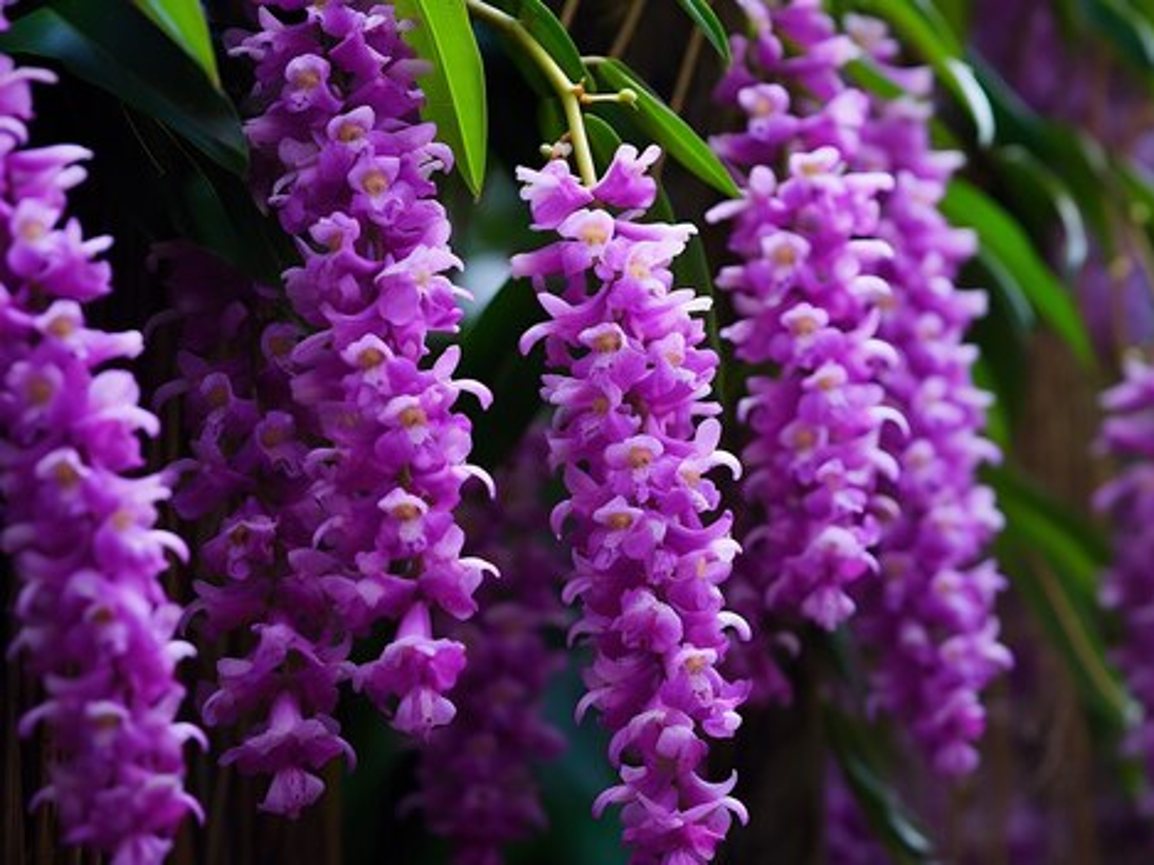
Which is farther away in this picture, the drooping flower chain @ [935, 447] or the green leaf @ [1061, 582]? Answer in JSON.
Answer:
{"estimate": "green leaf"}
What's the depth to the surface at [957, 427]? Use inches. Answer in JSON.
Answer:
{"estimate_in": 41.9}
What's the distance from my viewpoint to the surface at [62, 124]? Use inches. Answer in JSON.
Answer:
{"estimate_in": 37.7}
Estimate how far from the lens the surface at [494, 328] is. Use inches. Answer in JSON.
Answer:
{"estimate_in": 39.9}
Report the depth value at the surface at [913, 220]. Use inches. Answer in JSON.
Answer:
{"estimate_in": 42.6}
